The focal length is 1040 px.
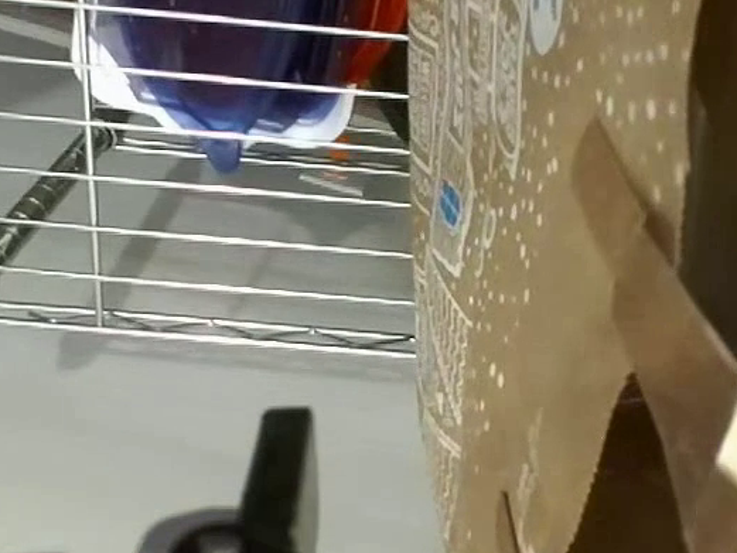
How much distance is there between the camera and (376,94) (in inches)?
28.50

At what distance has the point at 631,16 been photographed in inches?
8.93

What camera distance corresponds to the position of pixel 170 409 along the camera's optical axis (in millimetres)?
782

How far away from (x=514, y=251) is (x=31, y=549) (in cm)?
42.3

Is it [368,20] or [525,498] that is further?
[368,20]

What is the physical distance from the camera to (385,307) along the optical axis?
1.01m

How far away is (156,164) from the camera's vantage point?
1194mm

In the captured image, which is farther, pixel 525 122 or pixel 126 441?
pixel 126 441

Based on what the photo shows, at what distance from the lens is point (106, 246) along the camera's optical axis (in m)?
0.99

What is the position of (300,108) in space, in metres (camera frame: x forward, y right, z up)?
(0.723, -0.046, 0.114)

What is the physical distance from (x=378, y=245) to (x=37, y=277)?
1.242 feet

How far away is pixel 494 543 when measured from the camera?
31.9 cm

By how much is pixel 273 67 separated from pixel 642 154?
49.5cm

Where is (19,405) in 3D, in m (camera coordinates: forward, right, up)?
(0.744, -0.248, -0.092)

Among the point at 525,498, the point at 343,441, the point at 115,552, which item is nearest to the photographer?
the point at 525,498

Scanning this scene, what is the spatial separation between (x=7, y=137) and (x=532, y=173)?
37.68 inches

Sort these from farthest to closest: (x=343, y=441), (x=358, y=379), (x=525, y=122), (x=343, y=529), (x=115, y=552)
(x=358, y=379), (x=343, y=441), (x=343, y=529), (x=115, y=552), (x=525, y=122)

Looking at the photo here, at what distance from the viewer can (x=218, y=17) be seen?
0.68 m

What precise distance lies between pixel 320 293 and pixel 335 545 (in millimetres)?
361

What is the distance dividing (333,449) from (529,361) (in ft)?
1.64

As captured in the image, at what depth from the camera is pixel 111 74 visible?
739 millimetres

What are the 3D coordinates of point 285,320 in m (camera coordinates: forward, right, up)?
(0.950, -0.076, -0.041)

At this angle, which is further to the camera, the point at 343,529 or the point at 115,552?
the point at 343,529
